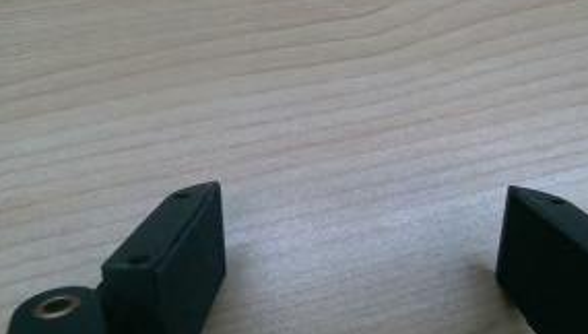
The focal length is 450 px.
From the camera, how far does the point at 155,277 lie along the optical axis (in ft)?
0.210

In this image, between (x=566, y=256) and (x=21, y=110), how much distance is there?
0.485 ft

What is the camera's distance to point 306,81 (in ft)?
0.464

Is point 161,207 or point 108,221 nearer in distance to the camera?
point 161,207

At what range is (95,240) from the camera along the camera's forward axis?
0.117 m

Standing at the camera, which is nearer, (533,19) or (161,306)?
(161,306)

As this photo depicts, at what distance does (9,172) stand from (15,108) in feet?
0.075

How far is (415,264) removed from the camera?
0.109 metres

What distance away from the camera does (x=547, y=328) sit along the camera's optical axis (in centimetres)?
7.5

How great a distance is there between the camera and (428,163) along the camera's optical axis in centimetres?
12.4

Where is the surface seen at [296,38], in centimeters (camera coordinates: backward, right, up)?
(-15.1, 0.1, 4.3)

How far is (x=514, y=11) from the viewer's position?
0.155 meters

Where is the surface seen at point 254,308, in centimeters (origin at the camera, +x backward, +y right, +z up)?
(-10.6, -0.9, -3.4)

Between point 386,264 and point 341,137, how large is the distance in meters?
0.040

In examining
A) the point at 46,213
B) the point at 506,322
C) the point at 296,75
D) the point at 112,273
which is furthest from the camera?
the point at 296,75

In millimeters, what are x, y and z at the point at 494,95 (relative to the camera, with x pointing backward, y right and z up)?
(-136, 62, 22)

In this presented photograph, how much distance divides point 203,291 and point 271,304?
2.9 cm

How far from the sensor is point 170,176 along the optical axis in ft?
0.412

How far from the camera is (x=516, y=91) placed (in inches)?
5.35

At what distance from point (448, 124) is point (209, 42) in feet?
0.268

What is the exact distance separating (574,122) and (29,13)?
18.2 cm

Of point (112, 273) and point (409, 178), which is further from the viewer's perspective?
point (409, 178)

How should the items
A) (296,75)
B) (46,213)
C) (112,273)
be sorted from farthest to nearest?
(296,75)
(46,213)
(112,273)
